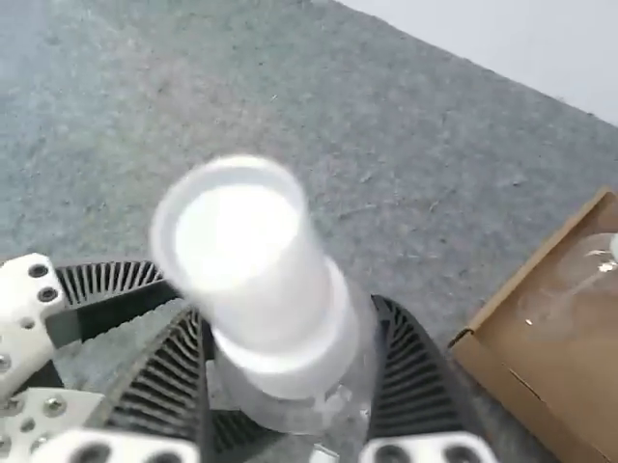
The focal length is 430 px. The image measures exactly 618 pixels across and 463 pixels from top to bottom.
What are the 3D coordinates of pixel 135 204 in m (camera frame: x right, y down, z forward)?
(-0.171, -0.026, 0.413)

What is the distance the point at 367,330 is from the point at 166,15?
1.942 feet

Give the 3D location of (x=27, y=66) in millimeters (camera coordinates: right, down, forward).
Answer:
(-348, -200, 523)

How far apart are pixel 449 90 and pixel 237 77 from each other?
0.241 meters

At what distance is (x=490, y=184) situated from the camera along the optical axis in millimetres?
427

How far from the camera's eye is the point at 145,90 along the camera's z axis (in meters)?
0.504

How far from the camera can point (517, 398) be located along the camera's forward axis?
0.301 meters

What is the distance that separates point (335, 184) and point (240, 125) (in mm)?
124

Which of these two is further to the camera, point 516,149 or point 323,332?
point 516,149

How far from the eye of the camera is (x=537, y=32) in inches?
18.73

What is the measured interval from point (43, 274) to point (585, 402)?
0.362 meters

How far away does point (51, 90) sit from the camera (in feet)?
1.618

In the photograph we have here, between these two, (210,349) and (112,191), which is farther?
(112,191)

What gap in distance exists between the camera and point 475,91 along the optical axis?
0.492m

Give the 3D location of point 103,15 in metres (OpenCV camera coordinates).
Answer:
(-0.283, -0.288, 0.580)

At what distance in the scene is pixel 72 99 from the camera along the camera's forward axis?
486 mm

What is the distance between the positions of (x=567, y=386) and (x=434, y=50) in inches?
15.09

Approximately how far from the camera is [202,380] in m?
0.096

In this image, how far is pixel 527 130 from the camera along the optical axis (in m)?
0.465

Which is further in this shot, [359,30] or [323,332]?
[359,30]

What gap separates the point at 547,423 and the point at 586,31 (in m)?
0.394
